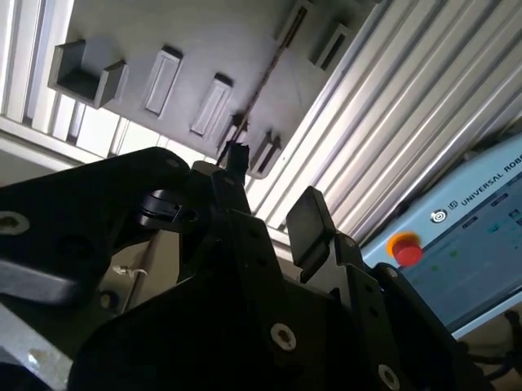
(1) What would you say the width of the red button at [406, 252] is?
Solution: 2.6 centimetres
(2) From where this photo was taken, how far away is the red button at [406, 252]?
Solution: 33.8 centimetres
